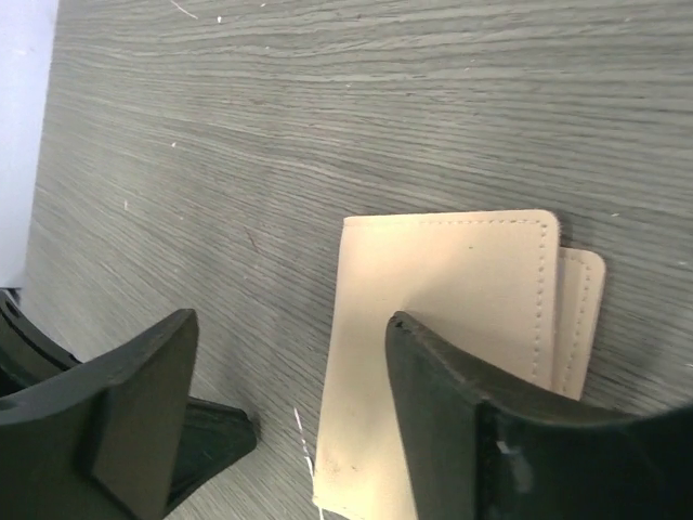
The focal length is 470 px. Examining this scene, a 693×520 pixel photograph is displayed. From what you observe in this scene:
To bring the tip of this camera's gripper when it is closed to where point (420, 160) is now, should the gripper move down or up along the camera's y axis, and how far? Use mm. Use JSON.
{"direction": "up", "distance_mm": 53}

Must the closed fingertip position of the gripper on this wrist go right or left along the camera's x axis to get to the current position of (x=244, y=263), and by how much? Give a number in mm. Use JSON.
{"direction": "left", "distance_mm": 31}

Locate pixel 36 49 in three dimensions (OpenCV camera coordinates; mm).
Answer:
(-325, -221, 459)

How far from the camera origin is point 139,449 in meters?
0.092

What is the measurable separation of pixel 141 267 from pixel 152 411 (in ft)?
0.690

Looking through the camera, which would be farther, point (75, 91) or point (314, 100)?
point (75, 91)

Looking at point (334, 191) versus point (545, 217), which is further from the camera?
point (334, 191)

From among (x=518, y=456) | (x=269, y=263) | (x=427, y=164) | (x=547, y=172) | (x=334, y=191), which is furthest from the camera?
(x=269, y=263)

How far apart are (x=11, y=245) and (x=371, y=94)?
530 mm

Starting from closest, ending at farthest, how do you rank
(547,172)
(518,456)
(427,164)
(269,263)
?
(518,456) < (547,172) < (427,164) < (269,263)

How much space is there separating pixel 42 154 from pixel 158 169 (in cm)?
24.3

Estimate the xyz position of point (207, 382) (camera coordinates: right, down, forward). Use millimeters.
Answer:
(-73, 64, 237)

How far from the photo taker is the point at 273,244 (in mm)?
206

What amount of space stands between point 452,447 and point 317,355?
0.335 feet

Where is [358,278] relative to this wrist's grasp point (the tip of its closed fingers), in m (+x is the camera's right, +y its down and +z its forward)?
(0.023, -0.013, 0.020)

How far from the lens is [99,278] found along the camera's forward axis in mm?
332

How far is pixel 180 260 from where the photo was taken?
0.258 metres

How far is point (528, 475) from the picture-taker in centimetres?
6.2

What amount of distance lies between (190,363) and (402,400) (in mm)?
64

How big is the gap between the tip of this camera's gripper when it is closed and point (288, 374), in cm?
5.8

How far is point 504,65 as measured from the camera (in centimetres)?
14.3

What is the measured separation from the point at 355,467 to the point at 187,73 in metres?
0.223

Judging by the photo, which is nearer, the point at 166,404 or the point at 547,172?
the point at 166,404

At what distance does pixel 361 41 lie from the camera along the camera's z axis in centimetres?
17.8

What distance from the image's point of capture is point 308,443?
190 mm

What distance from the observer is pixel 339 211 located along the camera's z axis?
0.182 meters

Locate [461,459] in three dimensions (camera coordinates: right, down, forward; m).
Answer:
(0.020, 0.036, 0.085)
